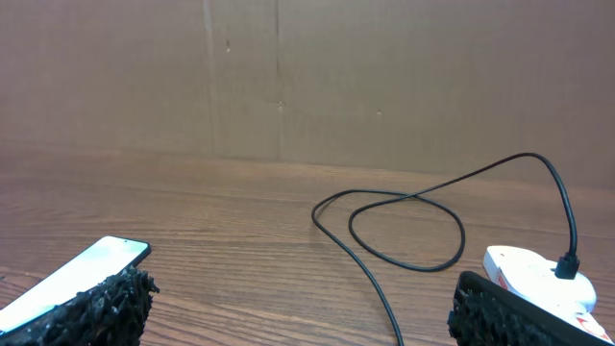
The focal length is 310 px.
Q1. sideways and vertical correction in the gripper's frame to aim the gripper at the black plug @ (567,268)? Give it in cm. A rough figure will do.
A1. 23 centimetres to the right, 12 centimetres down.

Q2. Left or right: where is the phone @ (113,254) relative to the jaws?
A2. Left.

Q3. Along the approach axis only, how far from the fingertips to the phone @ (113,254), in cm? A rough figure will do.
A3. 23 centimetres.

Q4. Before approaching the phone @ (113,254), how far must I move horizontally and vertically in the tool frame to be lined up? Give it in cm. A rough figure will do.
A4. 23 centimetres to the left, 18 centimetres down.

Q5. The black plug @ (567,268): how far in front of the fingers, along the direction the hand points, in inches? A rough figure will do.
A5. 6 inches.

